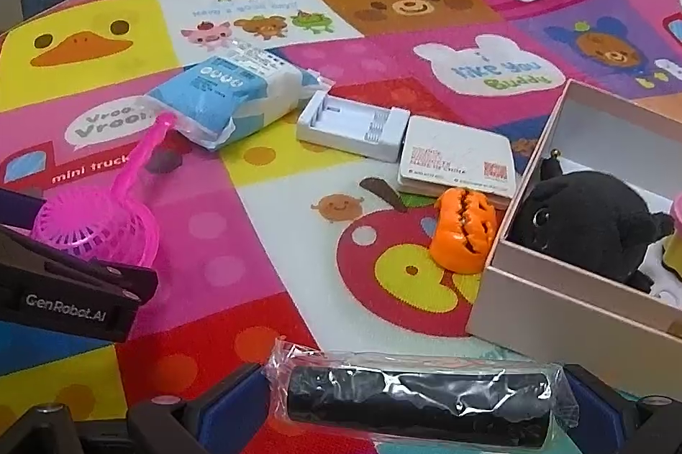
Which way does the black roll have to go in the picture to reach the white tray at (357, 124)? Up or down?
Up.
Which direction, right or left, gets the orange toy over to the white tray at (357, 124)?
Left.
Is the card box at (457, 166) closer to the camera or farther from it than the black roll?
Farther.
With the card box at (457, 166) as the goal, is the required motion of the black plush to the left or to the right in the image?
Left.
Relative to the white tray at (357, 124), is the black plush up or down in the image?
Down.
